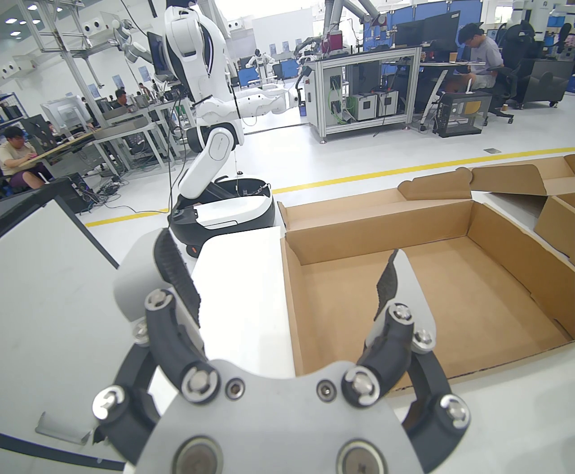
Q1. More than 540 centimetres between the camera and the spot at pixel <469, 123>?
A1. no

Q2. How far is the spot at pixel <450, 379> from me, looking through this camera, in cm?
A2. 20.6 centimetres or so.

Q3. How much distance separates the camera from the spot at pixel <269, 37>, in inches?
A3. Roughly 157.5 inches.

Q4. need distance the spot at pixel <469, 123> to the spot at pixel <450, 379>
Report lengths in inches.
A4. Straight line: 135.7 inches.

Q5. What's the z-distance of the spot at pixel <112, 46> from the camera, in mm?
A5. About 2886 millimetres.

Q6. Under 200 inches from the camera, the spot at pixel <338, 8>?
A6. yes

